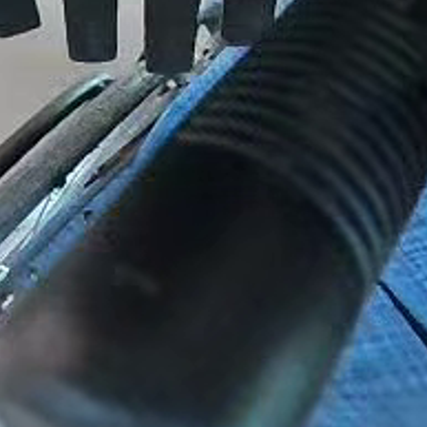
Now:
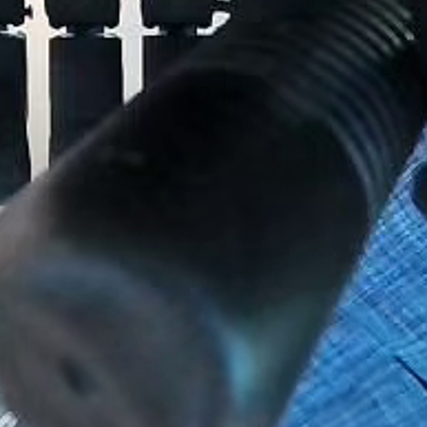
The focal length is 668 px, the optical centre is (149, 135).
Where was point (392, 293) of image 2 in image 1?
hidden
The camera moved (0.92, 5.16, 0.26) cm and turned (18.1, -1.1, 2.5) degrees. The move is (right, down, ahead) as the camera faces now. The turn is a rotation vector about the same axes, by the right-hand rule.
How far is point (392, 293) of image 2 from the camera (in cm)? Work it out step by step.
In image 1: hidden, so can't triangulate
Depth ≈ 25.5 cm
